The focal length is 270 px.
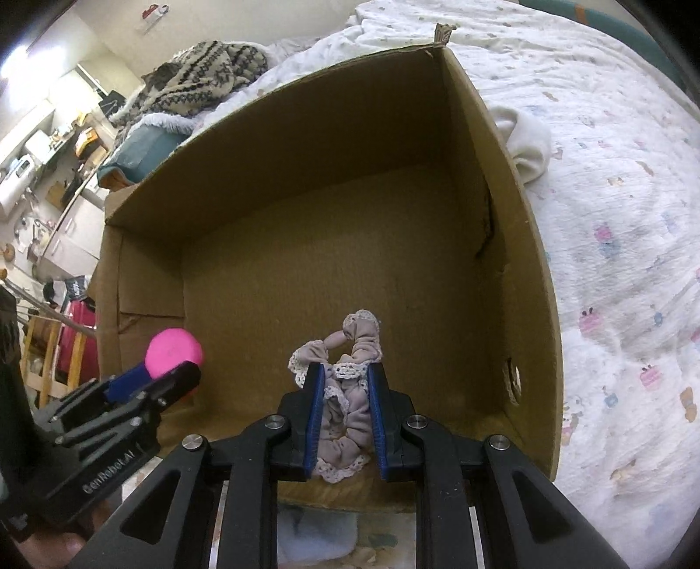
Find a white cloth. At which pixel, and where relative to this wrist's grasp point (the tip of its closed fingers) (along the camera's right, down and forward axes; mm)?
(530,145), offset (133, -153, 10)

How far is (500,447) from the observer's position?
6.1cm

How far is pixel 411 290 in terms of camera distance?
6.75 inches

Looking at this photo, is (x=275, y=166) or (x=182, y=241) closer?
(x=275, y=166)

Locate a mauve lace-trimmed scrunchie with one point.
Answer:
[357, 345]

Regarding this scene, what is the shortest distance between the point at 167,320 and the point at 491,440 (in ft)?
0.901

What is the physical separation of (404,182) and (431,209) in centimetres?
2.9

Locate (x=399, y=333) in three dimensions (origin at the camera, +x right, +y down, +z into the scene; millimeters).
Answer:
(33, 20, 171)

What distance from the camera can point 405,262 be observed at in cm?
17.5

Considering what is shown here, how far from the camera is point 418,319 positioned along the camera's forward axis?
16.8 centimetres

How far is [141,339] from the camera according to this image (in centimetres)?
18.9

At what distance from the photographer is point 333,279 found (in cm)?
19.0

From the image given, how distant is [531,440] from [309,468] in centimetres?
8.1

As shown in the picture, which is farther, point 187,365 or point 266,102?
point 187,365

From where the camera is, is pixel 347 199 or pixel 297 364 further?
pixel 347 199

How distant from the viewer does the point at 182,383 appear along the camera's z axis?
13.6cm

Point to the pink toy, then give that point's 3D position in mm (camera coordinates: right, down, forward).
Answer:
[173, 350], at (-121, 32, 156)

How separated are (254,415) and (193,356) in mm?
73

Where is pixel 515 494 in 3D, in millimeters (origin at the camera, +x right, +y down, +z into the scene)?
(41, 47, 44)

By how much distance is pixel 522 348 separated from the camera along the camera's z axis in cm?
8.9
